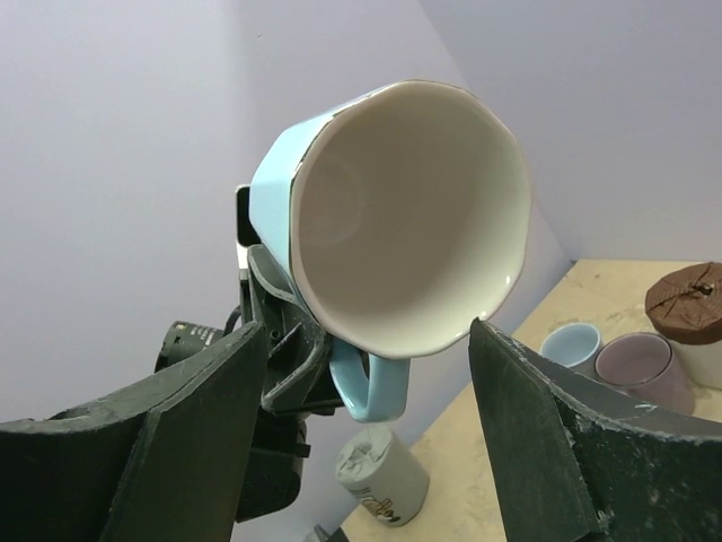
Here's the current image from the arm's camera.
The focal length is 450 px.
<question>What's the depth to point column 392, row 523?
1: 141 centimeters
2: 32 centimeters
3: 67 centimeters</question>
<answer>3</answer>
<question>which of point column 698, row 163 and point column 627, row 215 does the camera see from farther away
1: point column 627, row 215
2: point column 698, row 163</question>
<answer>1</answer>
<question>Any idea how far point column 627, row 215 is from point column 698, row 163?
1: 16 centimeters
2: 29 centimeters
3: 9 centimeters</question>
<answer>1</answer>
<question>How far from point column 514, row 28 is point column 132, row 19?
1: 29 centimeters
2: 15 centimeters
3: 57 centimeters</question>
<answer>3</answer>
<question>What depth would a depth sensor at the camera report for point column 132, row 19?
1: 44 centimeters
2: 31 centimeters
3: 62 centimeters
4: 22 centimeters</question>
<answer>3</answer>
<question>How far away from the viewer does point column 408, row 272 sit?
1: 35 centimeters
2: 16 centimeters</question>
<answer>2</answer>
